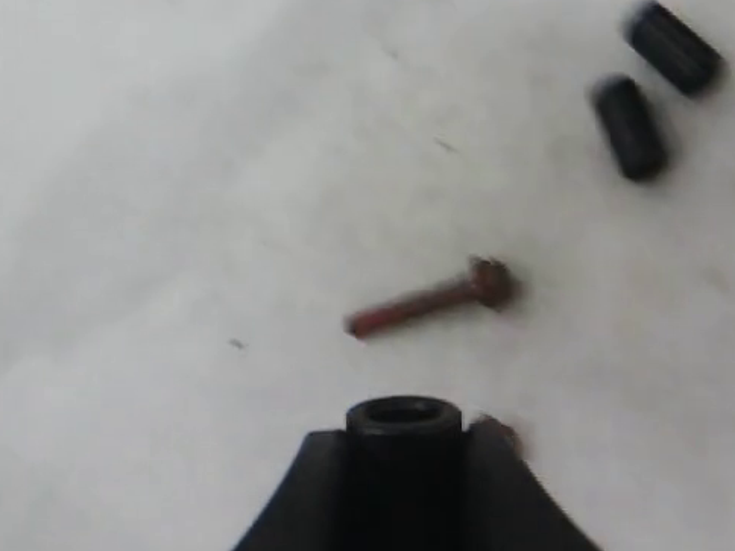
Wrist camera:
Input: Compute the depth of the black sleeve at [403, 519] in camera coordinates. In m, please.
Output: 0.103 metres
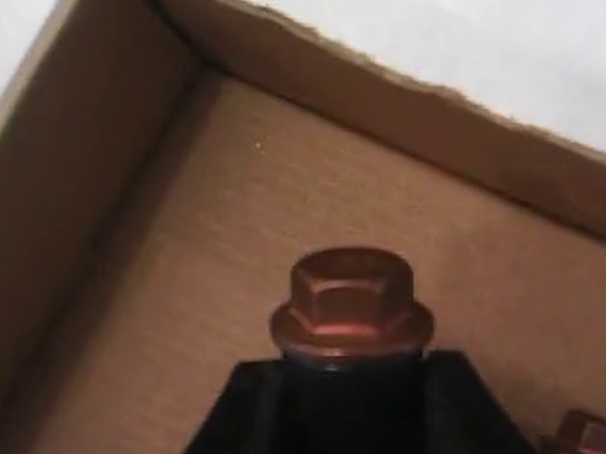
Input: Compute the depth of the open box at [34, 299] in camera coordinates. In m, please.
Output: 0.183 metres
